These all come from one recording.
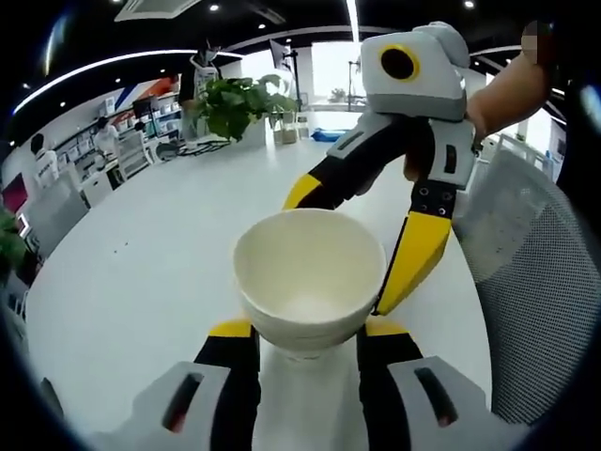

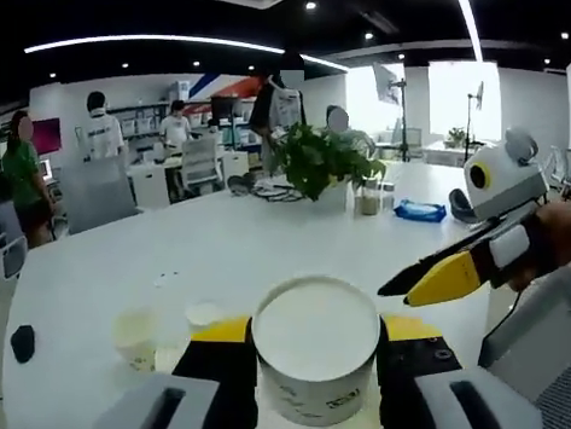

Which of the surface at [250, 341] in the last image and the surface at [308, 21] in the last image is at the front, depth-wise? the surface at [250, 341] in the last image
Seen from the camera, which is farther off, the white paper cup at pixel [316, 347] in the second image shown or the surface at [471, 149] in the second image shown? the surface at [471, 149] in the second image shown
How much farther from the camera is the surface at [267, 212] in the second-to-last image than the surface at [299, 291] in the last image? 0.228 meters
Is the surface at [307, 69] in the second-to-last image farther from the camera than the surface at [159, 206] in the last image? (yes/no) yes
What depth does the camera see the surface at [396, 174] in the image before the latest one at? 0.445 meters
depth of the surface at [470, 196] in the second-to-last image 0.080 meters
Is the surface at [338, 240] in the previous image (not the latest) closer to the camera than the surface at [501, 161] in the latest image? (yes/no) yes
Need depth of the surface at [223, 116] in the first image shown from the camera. 0.571 meters
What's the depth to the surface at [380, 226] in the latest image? 0.734 meters
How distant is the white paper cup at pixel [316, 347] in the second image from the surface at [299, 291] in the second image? 0.028 meters
